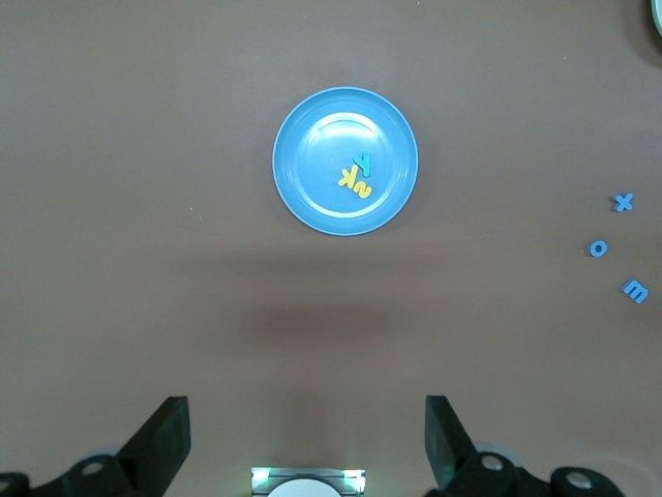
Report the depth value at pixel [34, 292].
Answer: 60.4 cm.
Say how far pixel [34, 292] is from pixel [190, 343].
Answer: 24.5 cm.
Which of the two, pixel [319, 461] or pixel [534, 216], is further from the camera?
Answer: Pixel [319, 461].
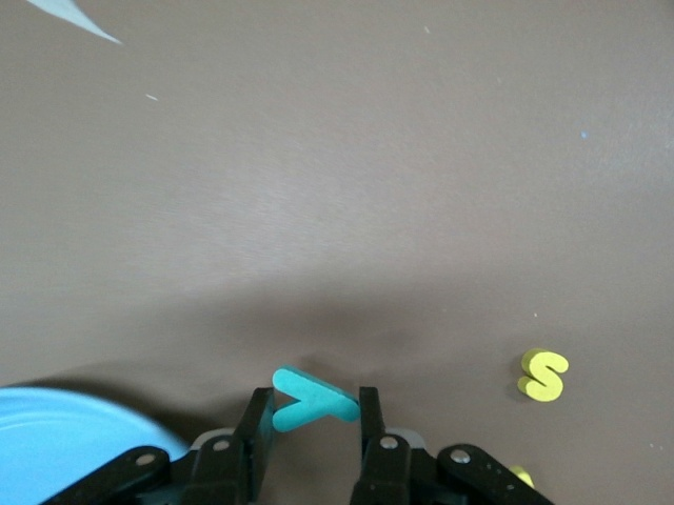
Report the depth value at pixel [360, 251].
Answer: 19.6 cm.
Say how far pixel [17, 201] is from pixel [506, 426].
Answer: 25.5 cm.
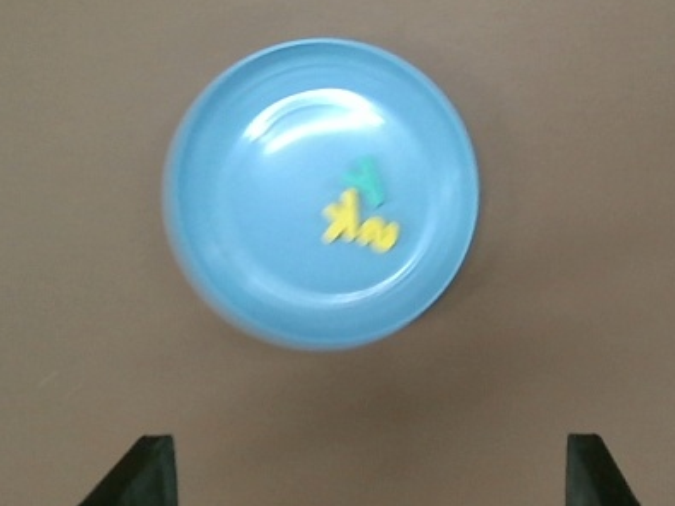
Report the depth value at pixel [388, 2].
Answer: 42.7 cm.
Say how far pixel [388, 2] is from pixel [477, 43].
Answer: 6.5 cm.
